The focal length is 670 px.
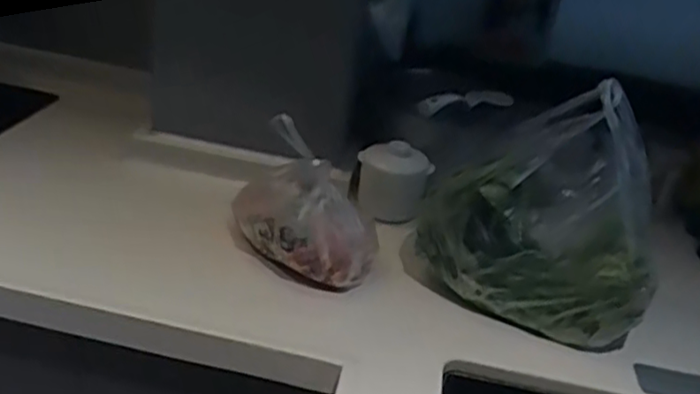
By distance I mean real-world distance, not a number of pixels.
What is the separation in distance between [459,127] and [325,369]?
0.546 m

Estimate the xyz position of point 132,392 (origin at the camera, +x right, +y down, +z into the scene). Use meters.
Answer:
(-0.290, 0.260, 0.896)

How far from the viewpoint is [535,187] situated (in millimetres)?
830

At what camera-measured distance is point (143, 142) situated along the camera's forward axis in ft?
3.730

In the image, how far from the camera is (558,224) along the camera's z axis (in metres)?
0.821

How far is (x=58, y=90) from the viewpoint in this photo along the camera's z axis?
3.948 feet

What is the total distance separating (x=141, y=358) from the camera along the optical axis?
0.823 meters

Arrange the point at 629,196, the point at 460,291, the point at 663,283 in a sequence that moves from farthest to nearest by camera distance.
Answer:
the point at 663,283 → the point at 460,291 → the point at 629,196

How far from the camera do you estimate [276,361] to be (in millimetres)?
771

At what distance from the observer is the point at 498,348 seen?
0.811 m

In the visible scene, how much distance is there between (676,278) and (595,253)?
0.293 metres

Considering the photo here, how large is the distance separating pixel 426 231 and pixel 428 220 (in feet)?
0.051

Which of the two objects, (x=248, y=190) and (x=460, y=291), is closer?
(x=460, y=291)

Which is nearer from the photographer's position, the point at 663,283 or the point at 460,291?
the point at 460,291

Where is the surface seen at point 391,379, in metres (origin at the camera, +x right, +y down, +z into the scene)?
(0.045, 0.199, 0.733)

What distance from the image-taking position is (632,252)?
0.777 m

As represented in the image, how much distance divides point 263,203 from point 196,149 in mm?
222

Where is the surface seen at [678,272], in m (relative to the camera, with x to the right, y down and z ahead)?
(0.498, 0.115, 1.022)

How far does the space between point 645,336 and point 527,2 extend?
2.152 feet

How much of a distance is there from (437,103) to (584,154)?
329mm

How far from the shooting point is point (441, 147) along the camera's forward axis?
3.818 feet

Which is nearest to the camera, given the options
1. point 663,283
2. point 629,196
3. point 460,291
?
point 629,196
